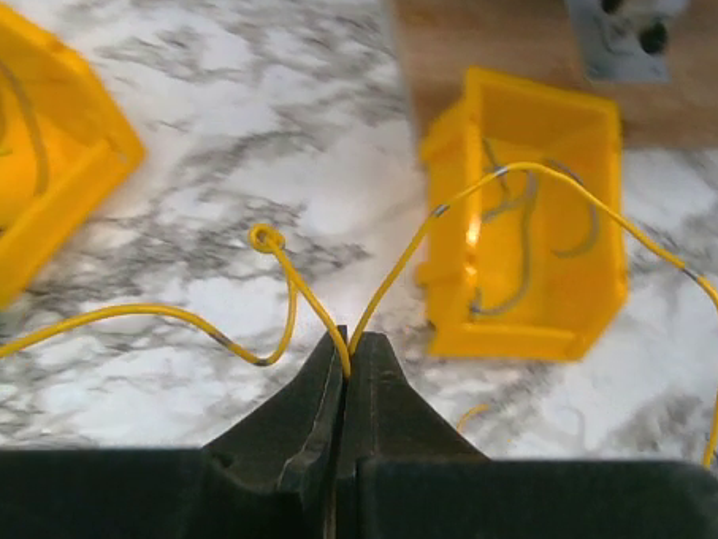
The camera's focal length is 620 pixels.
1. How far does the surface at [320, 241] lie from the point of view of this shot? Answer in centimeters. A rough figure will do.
42 centimeters
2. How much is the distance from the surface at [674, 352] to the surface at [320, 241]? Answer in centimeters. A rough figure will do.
31 centimeters
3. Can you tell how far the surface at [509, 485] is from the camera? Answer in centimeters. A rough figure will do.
3 centimeters
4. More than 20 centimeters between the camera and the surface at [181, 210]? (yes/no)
yes
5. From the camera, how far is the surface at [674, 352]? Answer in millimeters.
503 millimeters
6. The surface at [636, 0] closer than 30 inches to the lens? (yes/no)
yes
